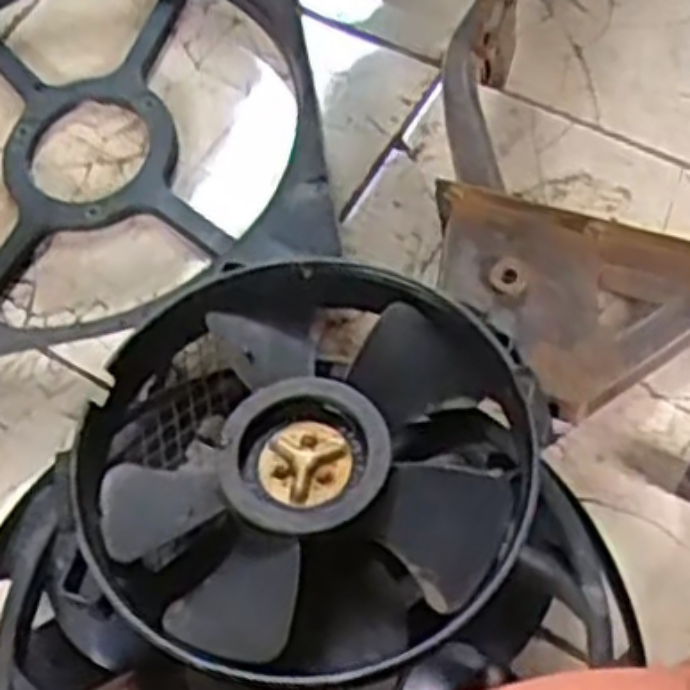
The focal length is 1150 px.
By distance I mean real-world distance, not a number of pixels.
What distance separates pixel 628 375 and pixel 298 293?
241 mm

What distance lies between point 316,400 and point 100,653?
223 mm

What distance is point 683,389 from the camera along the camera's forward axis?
0.848 metres

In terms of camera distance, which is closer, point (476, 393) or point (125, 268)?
point (476, 393)

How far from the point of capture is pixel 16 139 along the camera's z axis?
100.1cm

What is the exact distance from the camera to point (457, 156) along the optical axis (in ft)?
3.065

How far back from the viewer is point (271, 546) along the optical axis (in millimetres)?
722

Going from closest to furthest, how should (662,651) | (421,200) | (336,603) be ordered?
(336,603) < (662,651) < (421,200)

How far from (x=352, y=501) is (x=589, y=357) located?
212 mm

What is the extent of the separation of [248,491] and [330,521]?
0.057m

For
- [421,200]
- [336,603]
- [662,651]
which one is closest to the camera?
[336,603]

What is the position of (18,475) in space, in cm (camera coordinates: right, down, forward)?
(-25.4, 10.1, 89.0)

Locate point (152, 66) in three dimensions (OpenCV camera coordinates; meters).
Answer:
(-0.173, -0.250, 1.025)

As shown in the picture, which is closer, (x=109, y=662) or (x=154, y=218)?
(x=109, y=662)

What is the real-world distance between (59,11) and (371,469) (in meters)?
0.569

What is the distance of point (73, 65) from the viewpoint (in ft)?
3.497

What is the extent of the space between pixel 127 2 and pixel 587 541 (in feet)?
2.087

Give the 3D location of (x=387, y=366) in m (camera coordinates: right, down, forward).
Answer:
(0.031, 0.015, 0.829)

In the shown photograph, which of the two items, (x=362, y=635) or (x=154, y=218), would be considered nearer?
(x=362, y=635)

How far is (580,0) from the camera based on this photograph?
1004 millimetres

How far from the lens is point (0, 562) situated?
0.822 meters

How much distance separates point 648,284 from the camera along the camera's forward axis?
0.846m

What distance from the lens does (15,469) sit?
89.0 cm
